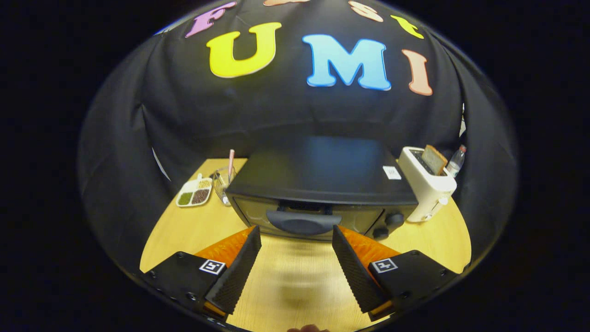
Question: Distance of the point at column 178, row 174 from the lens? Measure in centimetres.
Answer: 50.3 centimetres, roughly.

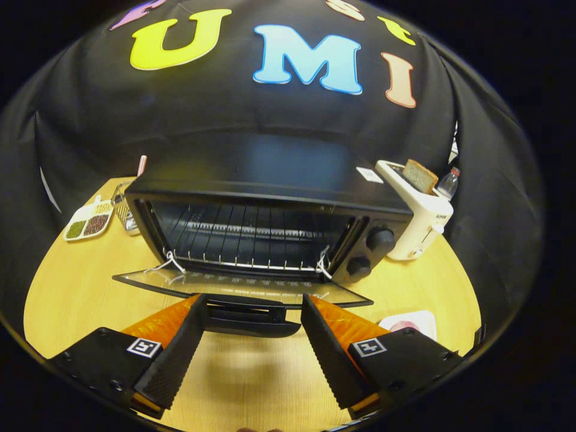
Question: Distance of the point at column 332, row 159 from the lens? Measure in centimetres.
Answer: 27.4 centimetres, roughly.

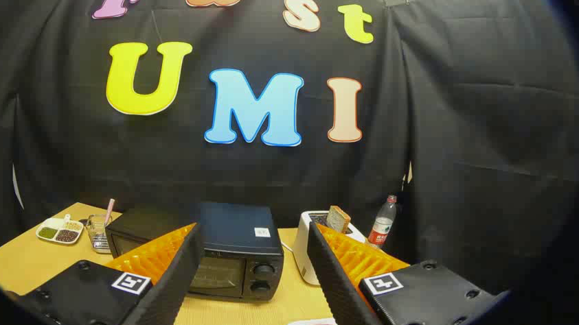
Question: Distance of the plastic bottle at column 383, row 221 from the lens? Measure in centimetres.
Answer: 64.2 centimetres, roughly.

